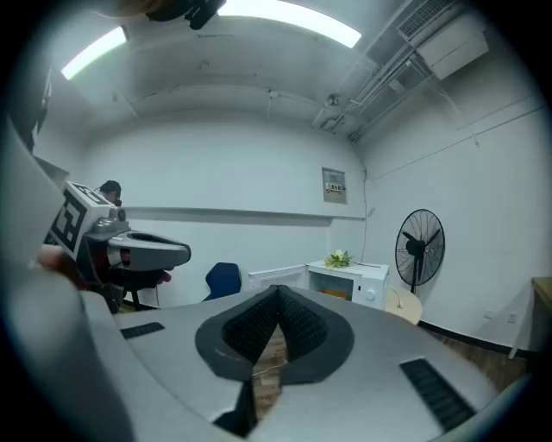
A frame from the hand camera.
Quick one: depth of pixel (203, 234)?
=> 149.2 cm
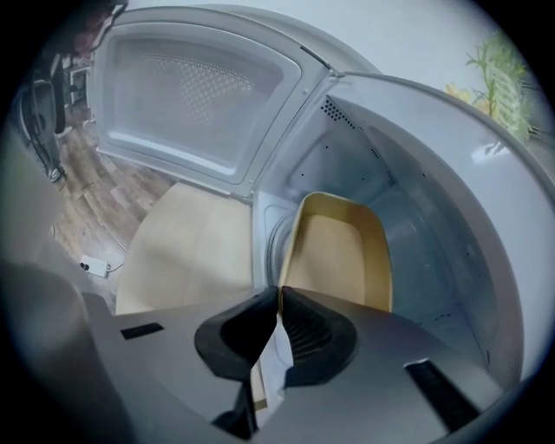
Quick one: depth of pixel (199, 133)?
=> 15.4 cm
